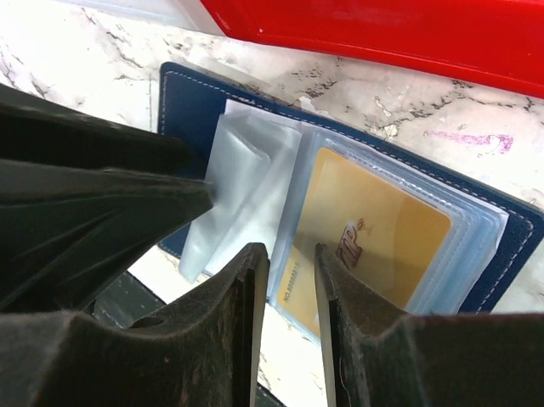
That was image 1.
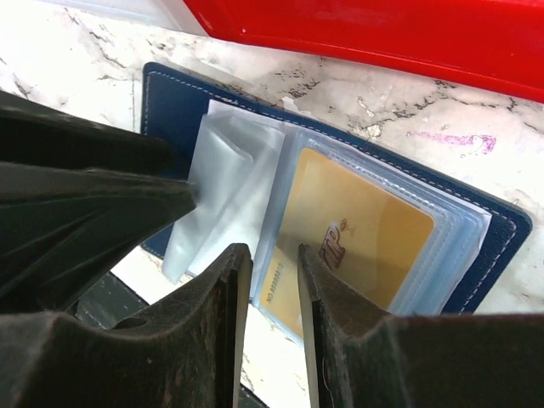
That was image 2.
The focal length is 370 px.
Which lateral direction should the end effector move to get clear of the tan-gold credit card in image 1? Left
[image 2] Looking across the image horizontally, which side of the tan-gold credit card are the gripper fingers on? Left
